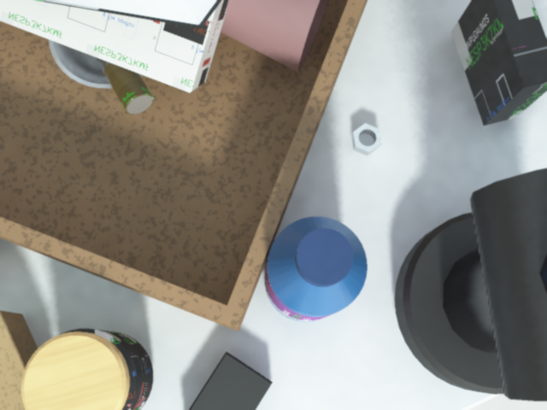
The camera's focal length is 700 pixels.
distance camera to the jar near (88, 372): 37.7 cm
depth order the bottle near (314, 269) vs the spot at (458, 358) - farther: the spot at (458, 358)
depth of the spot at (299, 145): 43.5 cm
